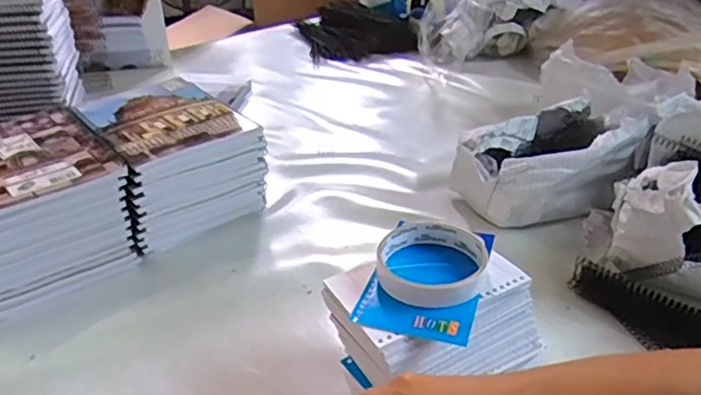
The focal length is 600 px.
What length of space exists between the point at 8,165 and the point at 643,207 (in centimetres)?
62.2

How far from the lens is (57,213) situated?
57.5cm

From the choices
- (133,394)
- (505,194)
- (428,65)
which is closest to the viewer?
(133,394)

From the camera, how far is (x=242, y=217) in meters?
0.721

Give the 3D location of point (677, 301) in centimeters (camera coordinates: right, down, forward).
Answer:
(31.0, 9.8, 56.4)

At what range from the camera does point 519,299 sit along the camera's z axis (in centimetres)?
44.6

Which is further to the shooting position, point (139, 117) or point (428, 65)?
point (428, 65)

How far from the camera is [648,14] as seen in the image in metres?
1.012

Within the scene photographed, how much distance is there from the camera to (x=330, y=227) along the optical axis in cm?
70.4

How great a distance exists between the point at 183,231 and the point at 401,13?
0.836 m

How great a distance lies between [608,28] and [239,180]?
70.4cm

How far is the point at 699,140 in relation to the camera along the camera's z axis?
2.066 ft

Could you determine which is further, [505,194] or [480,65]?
[480,65]

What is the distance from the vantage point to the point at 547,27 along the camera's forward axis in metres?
1.139

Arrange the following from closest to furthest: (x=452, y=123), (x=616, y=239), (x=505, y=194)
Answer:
(x=616, y=239) < (x=505, y=194) < (x=452, y=123)

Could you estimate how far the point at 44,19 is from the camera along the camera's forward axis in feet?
2.667

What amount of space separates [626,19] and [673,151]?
46.0 cm

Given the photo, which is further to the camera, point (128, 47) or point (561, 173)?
point (128, 47)

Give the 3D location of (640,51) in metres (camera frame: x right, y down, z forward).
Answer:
(0.488, -0.245, 1.000)

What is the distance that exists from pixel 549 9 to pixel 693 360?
0.954 metres

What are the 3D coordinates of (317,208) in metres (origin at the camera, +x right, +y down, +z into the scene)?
(-0.041, 0.014, 0.734)

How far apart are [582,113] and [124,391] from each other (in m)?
0.599

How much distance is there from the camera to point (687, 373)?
0.298 metres
